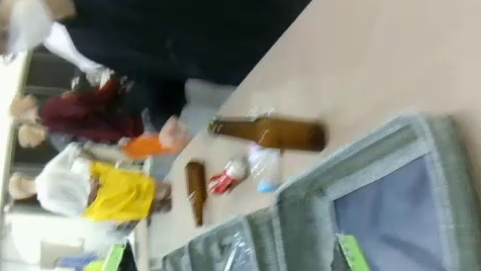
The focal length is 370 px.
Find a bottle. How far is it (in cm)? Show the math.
Pixel: (285, 133)
Edge pixels: (266, 146), (269, 116)
Apparent size = √((269 - 266)² + (146 - 116)²) = 30 px
True size ≈ 4.5 cm
Depth = focal length × true size / apparent size = 370 × 4.5 / 30 = 55.5 cm
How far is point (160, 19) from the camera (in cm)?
73.1
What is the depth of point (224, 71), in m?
0.868
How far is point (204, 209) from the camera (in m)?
1.052
